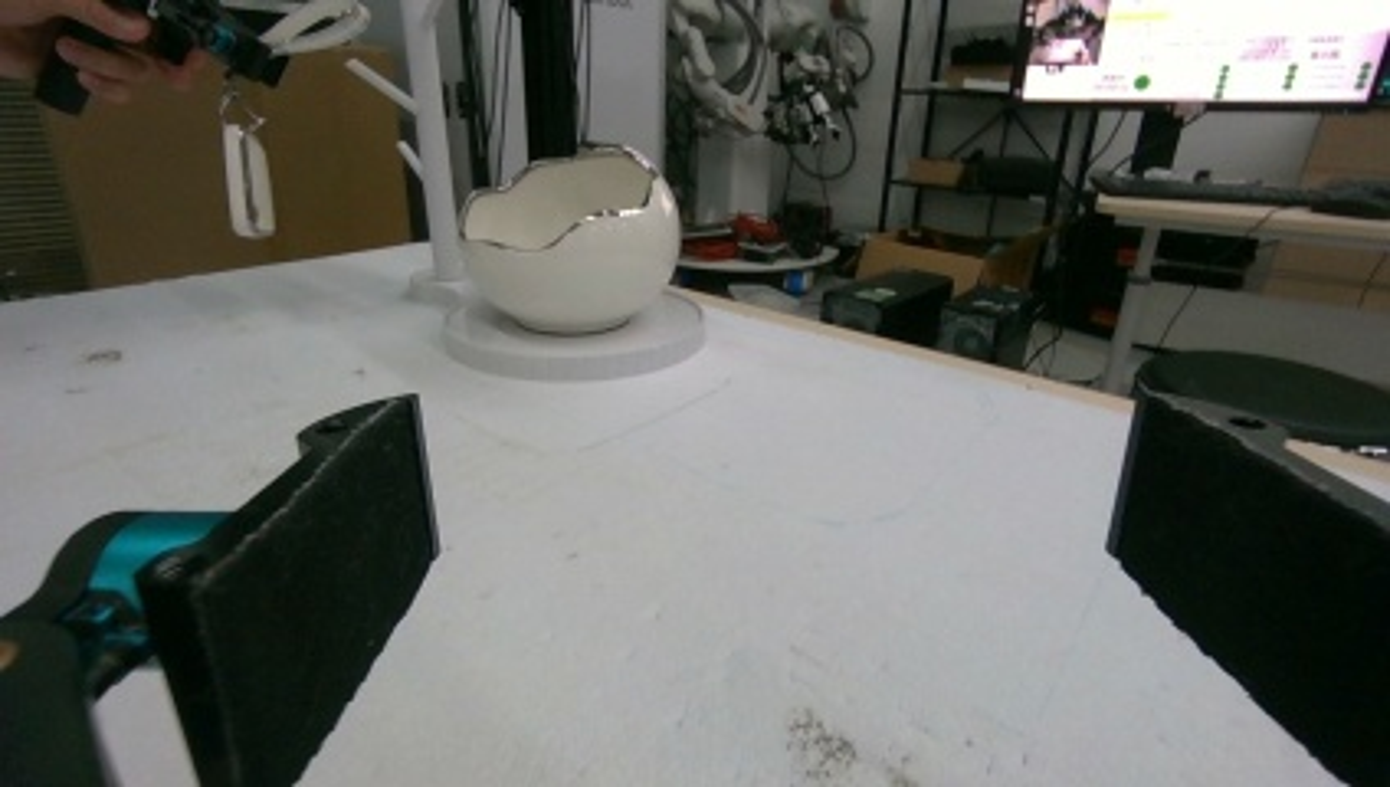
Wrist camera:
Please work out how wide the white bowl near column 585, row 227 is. 12.6 cm.
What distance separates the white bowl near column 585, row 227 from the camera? 38.3 cm.
